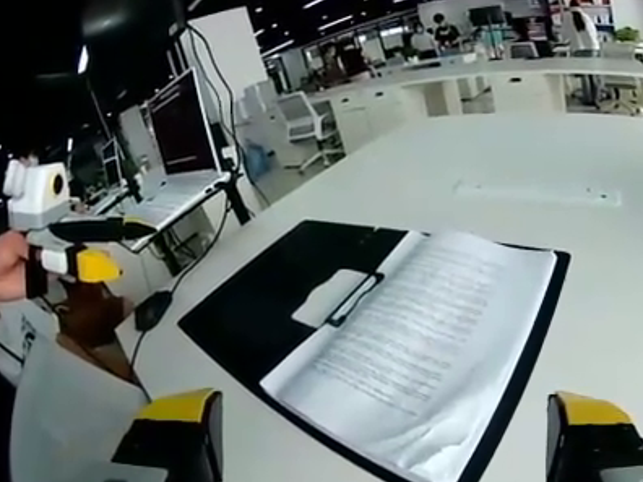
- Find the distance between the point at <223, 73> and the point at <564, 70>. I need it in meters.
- 3.958 m
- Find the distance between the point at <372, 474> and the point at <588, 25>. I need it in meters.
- 4.802 m
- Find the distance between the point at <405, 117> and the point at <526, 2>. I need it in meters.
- 3.252 m
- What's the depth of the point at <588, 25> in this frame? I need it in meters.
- 2.571 m
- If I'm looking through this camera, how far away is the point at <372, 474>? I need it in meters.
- 0.216 m
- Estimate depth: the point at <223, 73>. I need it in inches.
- 161.1 in
